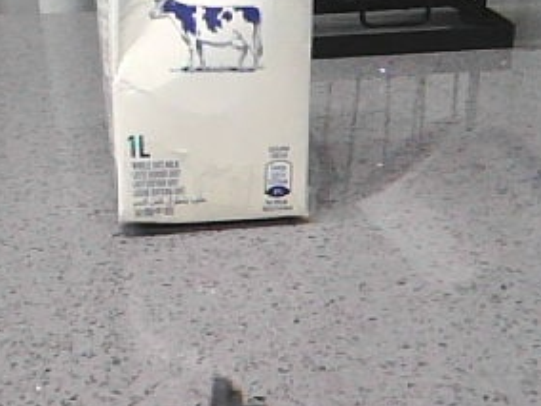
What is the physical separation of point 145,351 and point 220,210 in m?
0.09

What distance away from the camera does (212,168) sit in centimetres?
34.6

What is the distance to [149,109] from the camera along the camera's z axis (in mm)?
333

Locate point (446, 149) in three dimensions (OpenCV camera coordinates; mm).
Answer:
(80, -24, 439)

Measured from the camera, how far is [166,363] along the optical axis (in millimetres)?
274

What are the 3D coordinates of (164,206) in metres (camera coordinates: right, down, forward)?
(-0.040, 0.001, 0.349)

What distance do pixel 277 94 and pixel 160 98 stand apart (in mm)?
42

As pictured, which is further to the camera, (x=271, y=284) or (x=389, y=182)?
(x=389, y=182)

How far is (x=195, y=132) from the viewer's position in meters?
0.34

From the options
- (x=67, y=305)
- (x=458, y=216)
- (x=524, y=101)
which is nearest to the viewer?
(x=67, y=305)

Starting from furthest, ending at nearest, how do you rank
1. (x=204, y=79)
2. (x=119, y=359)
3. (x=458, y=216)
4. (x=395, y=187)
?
1. (x=395, y=187)
2. (x=458, y=216)
3. (x=204, y=79)
4. (x=119, y=359)

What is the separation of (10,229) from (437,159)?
19.1cm

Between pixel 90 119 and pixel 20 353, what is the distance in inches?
9.13

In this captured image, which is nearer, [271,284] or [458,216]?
[271,284]

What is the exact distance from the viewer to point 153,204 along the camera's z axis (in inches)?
13.70

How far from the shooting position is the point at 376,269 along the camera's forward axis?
0.33 metres

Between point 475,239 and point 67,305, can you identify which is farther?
point 475,239

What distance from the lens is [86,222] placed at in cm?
36.9

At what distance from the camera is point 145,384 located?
263 mm

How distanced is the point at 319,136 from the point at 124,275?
16.6 centimetres

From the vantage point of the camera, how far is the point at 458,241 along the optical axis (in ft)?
1.14

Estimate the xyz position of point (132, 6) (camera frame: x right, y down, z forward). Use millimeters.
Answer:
(-47, -67, 321)

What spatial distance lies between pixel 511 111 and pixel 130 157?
0.758ft
